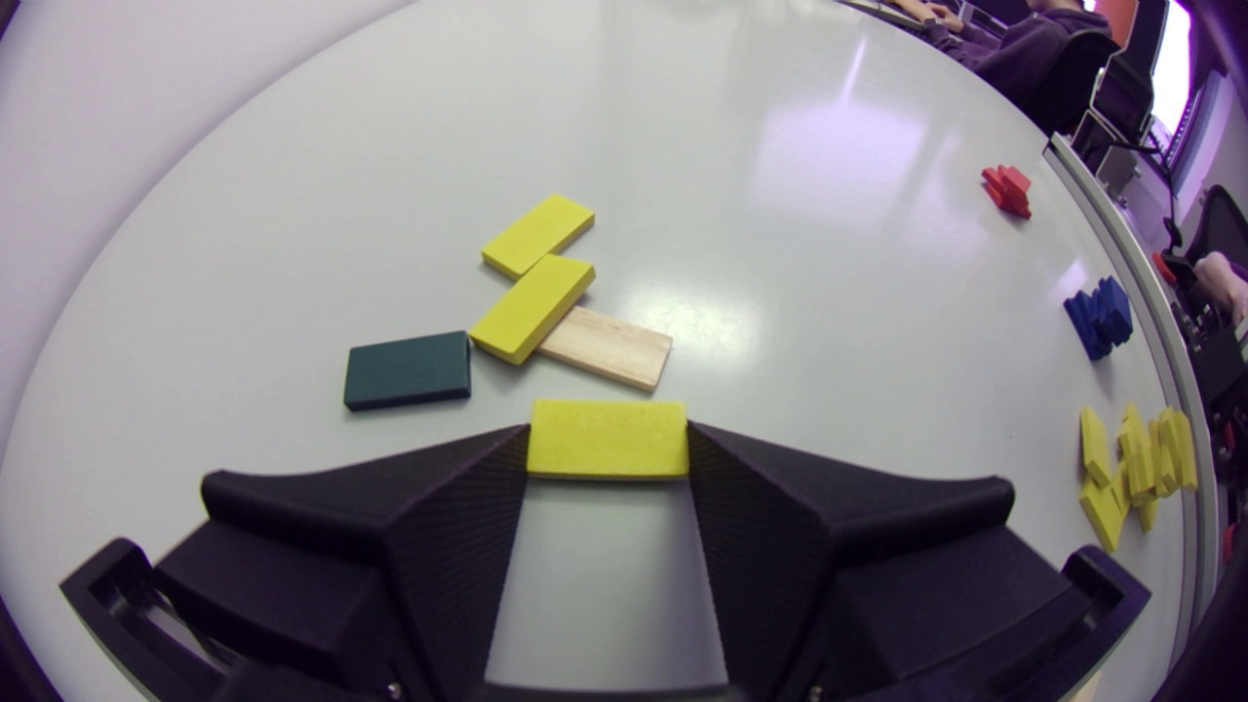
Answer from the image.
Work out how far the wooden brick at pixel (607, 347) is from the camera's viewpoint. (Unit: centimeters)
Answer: 13.3 cm
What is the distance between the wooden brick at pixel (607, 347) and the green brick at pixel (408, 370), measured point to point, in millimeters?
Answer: 62 mm
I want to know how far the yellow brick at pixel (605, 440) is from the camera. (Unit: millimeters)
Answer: 142 mm
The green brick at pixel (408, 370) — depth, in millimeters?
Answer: 125 mm
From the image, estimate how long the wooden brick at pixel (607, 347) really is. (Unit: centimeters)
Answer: 3.5 cm
